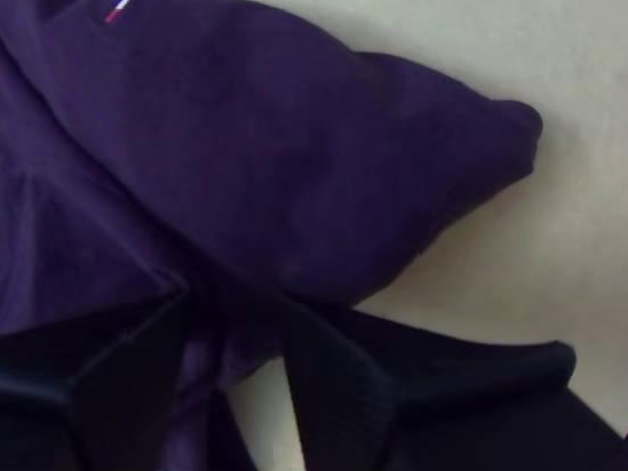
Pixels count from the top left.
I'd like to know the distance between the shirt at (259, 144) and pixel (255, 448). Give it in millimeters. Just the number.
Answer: 138
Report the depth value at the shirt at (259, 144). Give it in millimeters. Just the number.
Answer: 110
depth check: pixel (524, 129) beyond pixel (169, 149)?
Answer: no
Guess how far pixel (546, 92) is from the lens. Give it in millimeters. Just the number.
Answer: 105
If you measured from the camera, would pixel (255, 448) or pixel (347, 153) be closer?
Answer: pixel (347, 153)
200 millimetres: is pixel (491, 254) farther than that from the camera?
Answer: no
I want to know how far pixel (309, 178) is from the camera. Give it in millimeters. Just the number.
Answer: 109
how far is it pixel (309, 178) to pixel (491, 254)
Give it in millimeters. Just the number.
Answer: 65
